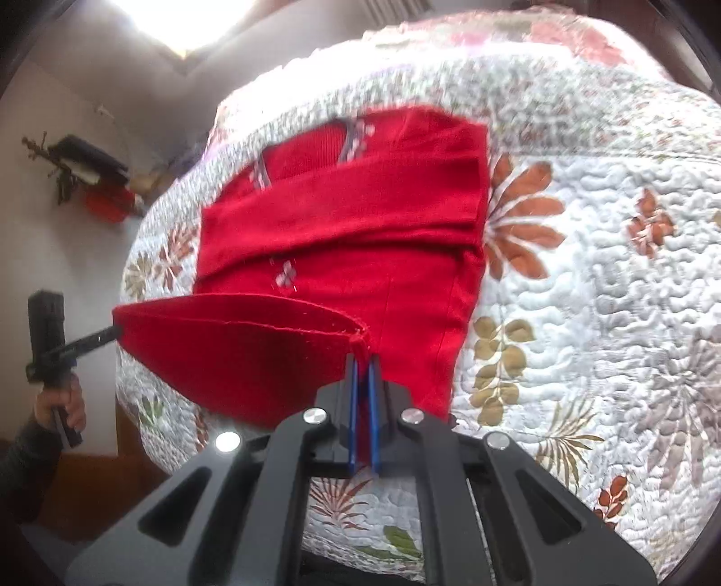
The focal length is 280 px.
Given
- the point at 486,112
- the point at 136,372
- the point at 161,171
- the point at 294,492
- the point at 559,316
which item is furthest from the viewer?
the point at 161,171

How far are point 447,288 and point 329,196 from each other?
0.587ft

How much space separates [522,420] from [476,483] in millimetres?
169

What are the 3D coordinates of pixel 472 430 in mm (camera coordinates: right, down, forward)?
(95, 117, 205)

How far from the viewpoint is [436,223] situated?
252 millimetres

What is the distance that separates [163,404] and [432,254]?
586 millimetres

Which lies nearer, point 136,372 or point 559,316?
point 559,316

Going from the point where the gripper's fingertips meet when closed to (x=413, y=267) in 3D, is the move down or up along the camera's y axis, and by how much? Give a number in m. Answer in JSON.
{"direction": "up", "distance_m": 0.063}

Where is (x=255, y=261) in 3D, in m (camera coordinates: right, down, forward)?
(-0.148, -0.047, 0.363)

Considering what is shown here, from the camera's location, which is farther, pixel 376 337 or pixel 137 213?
pixel 137 213

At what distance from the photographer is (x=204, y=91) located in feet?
4.811

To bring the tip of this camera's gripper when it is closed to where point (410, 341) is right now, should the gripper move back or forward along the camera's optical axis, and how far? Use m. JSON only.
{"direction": "forward", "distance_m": 0.118}

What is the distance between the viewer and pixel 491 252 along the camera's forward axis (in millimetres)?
242

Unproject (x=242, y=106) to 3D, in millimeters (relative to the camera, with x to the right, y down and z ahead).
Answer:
(-581, -918, 1022)

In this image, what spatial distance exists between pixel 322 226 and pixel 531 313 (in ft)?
0.792

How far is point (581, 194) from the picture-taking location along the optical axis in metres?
0.211

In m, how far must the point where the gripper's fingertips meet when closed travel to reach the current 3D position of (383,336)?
0.131

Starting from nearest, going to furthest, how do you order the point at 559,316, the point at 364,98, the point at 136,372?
the point at 559,316 → the point at 364,98 → the point at 136,372

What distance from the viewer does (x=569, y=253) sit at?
204mm

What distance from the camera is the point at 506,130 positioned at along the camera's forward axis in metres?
0.243

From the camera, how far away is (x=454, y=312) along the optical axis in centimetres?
23.7

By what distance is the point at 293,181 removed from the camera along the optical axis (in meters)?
0.355

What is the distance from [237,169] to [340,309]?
36.1cm

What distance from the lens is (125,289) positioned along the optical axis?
0.570 meters

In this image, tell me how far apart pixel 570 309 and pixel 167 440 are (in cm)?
70.4

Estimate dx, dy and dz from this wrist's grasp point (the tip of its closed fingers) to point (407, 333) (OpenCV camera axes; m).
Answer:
(0.040, -0.001, 0.121)

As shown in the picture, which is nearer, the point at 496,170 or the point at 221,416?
the point at 496,170
